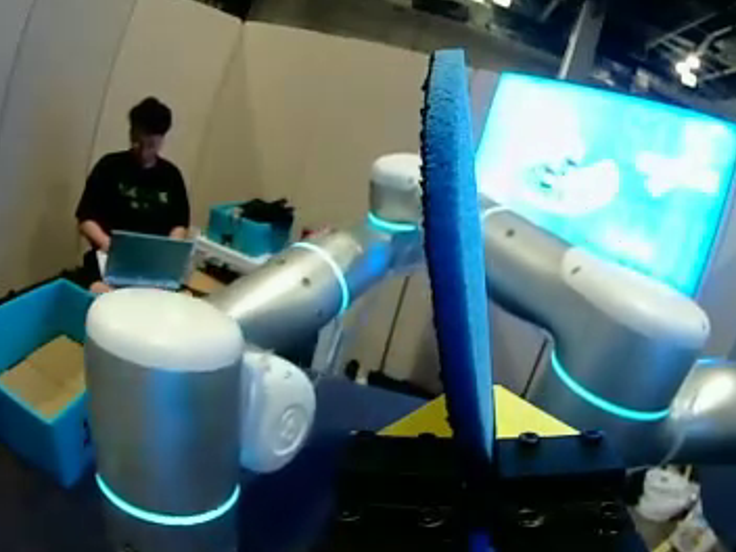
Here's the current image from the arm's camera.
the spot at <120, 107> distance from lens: 2.27 m.
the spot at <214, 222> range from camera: 2.02 m.
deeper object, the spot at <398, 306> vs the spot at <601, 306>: The spot at <398, 306>.
